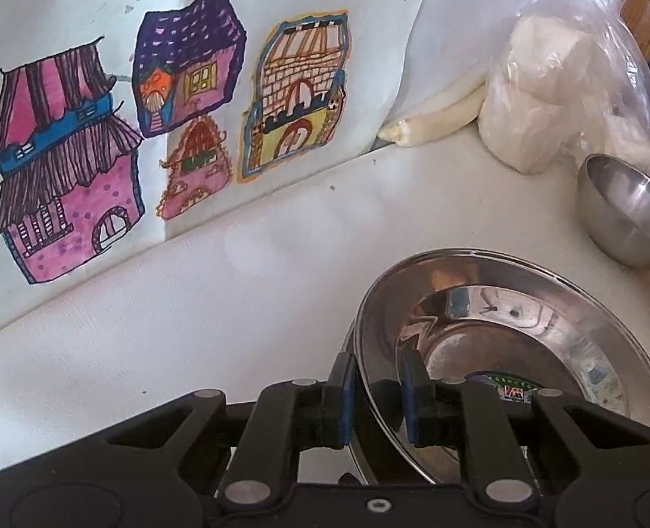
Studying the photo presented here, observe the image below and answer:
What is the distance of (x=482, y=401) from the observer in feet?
0.285

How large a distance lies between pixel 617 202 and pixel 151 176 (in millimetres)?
370

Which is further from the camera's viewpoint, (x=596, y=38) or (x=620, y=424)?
(x=596, y=38)

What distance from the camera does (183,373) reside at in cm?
19.0

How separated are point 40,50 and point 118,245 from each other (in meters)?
0.116

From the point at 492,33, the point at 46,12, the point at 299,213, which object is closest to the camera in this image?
the point at 46,12

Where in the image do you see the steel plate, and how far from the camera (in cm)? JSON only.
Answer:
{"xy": [510, 341], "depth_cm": 19.8}

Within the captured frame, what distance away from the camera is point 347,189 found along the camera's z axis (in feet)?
0.971

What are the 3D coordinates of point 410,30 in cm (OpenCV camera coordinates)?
(5.7, -16.7, 28.3)

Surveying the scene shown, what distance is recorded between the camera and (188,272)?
22.6 centimetres

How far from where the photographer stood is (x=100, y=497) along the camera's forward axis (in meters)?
0.057

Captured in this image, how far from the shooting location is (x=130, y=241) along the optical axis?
8.85 inches

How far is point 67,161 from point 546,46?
1.121ft

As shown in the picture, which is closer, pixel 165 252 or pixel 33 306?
pixel 33 306

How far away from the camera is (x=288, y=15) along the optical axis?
20.4 cm

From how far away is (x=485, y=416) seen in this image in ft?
0.263

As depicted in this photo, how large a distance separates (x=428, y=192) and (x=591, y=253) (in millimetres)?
147

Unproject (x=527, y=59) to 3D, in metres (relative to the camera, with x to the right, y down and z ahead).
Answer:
(0.161, -0.168, 0.309)
